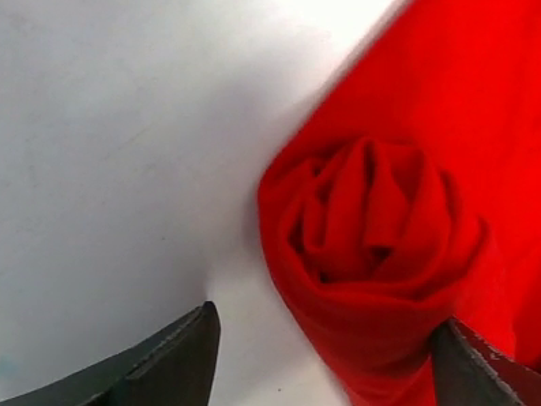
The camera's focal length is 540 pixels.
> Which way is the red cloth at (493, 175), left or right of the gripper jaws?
right
